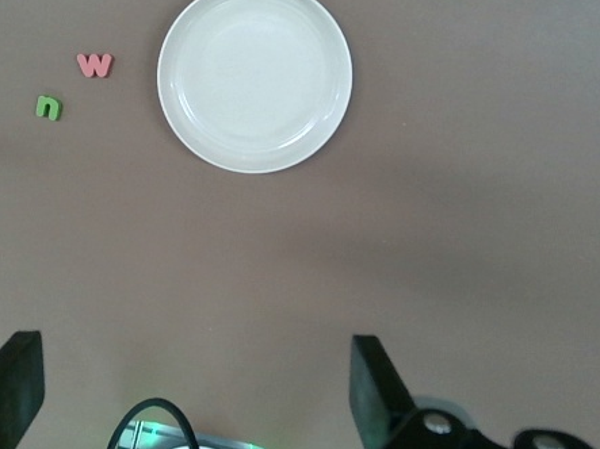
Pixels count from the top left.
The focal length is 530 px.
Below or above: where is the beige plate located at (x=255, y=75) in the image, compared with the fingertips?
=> The beige plate located at (x=255, y=75) appears above the fingertips in the image.
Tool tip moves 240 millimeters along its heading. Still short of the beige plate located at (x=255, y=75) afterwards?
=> yes
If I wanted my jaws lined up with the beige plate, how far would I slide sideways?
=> 35 millimeters right to line up with the beige plate.
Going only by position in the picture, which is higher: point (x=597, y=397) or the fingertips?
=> In the picture, the fingertips appear higher than point (x=597, y=397).
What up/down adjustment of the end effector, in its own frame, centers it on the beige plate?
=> Nudge it 100 millimeters up.
